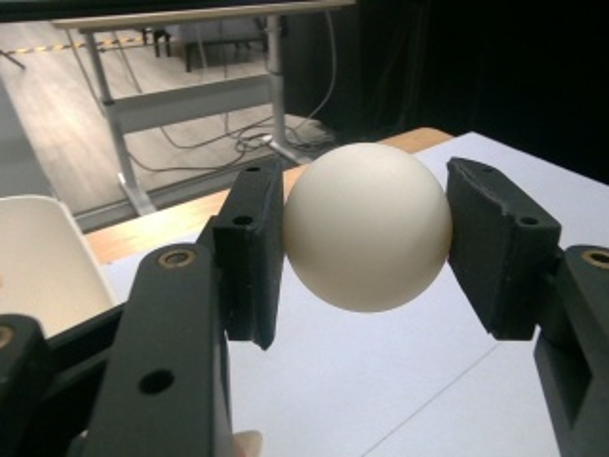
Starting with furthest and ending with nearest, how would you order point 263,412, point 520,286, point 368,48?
1. point 368,48
2. point 263,412
3. point 520,286

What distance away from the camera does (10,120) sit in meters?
1.50

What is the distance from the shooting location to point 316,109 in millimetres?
2060

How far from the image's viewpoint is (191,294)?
0.07m

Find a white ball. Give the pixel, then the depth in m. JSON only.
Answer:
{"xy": [368, 227], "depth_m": 0.101}

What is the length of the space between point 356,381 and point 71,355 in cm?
26.1

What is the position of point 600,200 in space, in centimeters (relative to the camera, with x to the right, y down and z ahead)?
(39.3, -3.7, 51.5)

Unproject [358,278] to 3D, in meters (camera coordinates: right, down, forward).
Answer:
(0.014, 0.013, 0.103)

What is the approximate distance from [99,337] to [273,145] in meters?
2.24

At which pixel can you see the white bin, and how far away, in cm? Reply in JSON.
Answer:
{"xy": [0, 258], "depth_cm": 25.8}

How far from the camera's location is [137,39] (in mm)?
4068

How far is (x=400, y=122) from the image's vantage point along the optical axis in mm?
1710

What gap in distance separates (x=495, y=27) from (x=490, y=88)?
19.8 cm

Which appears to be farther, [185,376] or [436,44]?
[436,44]

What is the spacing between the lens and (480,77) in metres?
1.45

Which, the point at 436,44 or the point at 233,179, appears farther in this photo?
the point at 233,179

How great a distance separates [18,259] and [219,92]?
181.3 centimetres

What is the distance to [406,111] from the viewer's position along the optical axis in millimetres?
1654

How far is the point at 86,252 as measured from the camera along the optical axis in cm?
21.0
